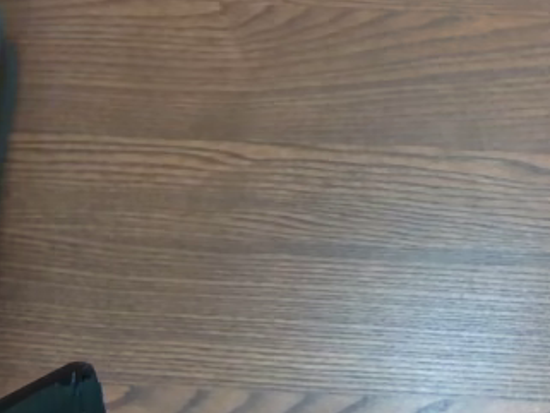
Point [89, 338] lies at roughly 14.1 in from the camera.
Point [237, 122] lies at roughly 15.8 in from the camera.
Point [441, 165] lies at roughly 14.4 in from the camera.
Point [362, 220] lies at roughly 14.2 in from the camera.
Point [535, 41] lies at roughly 15.5 in from the camera.
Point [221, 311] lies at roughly 13.8 in from the camera.
